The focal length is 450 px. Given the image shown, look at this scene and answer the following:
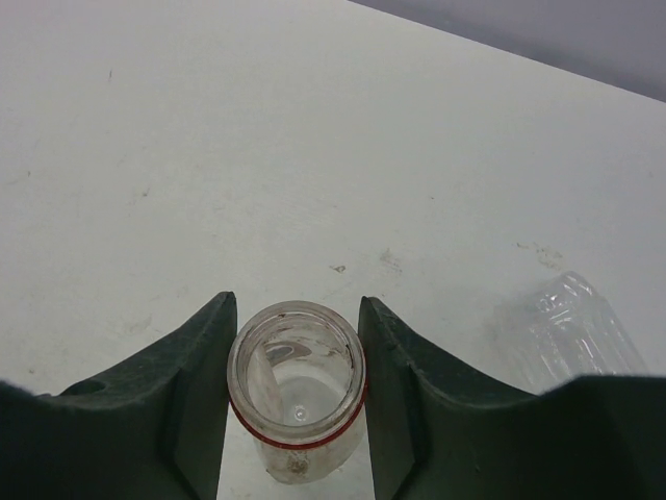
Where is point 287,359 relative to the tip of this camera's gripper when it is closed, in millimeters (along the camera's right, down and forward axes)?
(-3, 17, -6)

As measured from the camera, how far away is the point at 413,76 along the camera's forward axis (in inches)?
16.49

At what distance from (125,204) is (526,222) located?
31.0 cm

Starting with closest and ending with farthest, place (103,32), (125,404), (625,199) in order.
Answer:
(125,404) → (625,199) → (103,32)

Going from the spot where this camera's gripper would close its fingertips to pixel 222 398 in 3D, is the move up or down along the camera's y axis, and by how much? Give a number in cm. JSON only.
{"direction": "down", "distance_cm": 2.2}

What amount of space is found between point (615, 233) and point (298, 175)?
252 mm

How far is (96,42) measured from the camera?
40.6cm

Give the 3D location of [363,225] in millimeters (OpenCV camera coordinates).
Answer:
(23, -19, 346)

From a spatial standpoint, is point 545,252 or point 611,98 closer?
point 545,252

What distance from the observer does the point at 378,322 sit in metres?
0.117

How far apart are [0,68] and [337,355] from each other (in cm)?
43.5

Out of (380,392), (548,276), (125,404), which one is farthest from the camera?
(548,276)

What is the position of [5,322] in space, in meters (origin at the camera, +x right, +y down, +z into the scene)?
(-0.221, 0.049, 0.289)

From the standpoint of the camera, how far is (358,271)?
0.329m

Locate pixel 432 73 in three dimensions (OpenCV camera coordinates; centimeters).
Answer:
(9.1, -16.3, 42.3)

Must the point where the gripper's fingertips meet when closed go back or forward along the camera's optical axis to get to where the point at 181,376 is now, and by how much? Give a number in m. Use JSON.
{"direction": "back", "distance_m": 0.067}

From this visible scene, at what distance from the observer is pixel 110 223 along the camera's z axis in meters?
0.328

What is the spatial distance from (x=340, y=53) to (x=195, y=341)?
15.22 inches

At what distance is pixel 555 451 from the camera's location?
4.2 centimetres

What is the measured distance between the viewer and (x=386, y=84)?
412 mm

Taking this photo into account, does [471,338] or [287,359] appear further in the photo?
[471,338]

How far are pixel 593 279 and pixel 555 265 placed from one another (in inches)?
1.13

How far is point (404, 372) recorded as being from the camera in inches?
3.41

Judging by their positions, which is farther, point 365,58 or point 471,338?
point 365,58

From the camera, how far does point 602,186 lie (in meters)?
0.382

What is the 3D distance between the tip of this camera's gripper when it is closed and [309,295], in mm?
169
